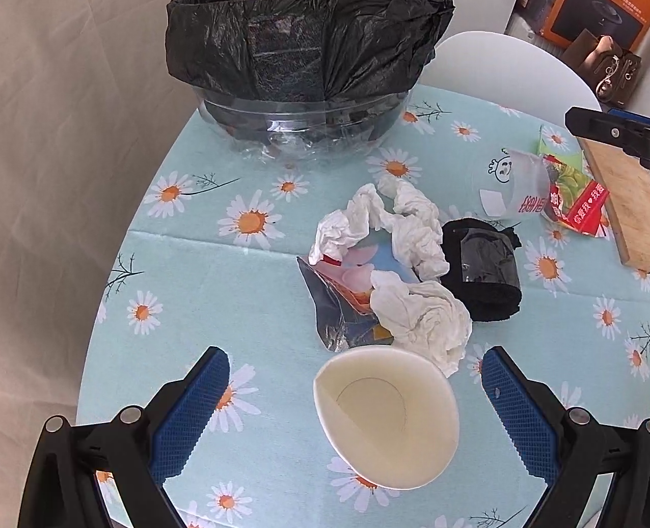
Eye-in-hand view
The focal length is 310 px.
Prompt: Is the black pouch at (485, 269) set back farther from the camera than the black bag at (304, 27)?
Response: yes

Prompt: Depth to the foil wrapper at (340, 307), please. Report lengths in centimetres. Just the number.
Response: 21.2

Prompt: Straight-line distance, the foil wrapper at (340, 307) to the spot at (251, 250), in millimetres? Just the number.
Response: 106

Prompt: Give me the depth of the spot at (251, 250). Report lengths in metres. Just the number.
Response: 0.274

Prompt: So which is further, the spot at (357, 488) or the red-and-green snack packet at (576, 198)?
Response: red-and-green snack packet at (576, 198)

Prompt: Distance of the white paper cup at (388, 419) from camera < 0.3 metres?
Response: yes

